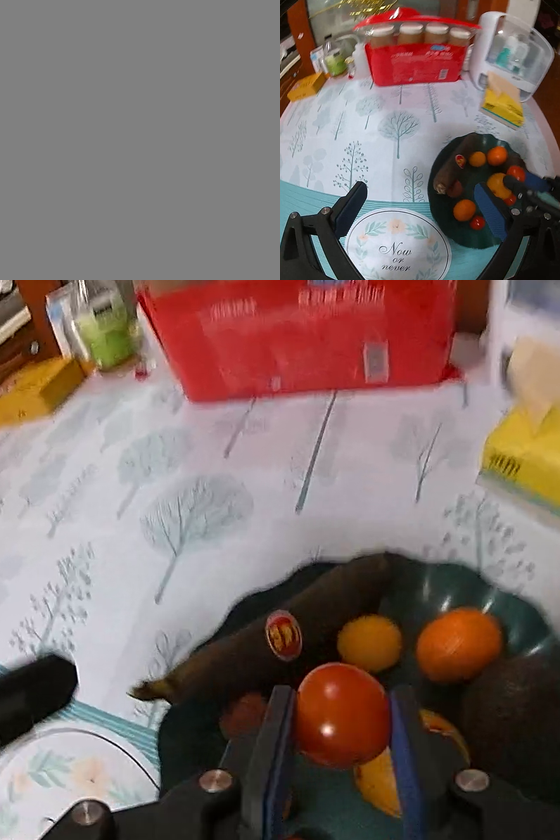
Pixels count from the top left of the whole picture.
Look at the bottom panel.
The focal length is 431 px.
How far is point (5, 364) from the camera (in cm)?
101.1
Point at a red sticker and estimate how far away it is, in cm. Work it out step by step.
Location: (270, 638)
Edge pixels: (278, 609), (290, 660)
Apparent size = sqrt((290 - 278)**2 + (660 - 609)**2) = 52 px
Real size ~ 2.8 cm
Distance = focal length * real size / apparent size = 431 * 2.8 / 52 = 23.2 cm
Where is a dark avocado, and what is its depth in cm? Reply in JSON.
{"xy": [530, 723], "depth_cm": 16.9}
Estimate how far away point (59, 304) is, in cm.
45.9
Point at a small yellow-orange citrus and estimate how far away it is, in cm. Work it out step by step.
Location: (370, 643)
Edge pixels: (341, 629), (400, 655)
Apparent size = sqrt((400 - 341)**2 + (655 - 629)**2) = 64 px
Real size ~ 3.5 cm
Distance = focal length * real size / apparent size = 431 * 3.5 / 64 = 23.6 cm
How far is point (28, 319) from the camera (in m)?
1.031
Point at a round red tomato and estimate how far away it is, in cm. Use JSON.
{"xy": [341, 715], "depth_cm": 10.5}
